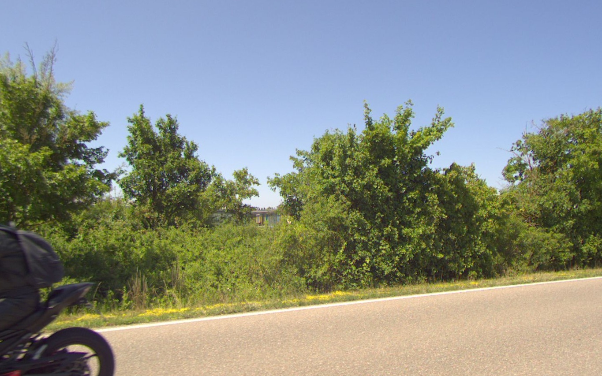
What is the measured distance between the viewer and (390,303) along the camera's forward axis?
7.59 meters

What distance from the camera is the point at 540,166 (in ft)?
61.7

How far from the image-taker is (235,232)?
48.1 ft

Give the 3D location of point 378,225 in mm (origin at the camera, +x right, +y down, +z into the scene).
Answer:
(2106, 985, 12086)

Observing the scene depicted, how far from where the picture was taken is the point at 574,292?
9.58 m

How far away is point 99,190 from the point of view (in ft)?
32.1

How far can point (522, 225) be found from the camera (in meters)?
18.5

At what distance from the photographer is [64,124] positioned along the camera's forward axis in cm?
993

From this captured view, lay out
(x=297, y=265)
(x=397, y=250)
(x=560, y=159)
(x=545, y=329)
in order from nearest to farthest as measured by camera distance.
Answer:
(x=545, y=329) → (x=297, y=265) → (x=397, y=250) → (x=560, y=159)

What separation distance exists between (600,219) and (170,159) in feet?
57.1

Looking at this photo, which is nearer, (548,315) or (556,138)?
(548,315)

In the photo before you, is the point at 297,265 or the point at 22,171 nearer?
the point at 22,171

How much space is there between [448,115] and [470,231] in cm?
367

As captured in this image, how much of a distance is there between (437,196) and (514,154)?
31.5 feet

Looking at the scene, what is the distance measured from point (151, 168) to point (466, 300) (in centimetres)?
1123

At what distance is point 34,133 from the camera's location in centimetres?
957

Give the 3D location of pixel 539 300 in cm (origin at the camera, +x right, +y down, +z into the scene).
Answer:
(446, 205, 848)

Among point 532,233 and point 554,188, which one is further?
point 554,188

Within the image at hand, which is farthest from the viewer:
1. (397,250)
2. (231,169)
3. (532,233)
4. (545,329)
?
(231,169)

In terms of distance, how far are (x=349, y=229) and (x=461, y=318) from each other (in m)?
5.11

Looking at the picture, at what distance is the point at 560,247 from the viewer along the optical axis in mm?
16807

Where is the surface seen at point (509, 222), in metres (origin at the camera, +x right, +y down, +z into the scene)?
(7.43, 1.22, 16.23)

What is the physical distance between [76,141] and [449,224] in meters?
10.7
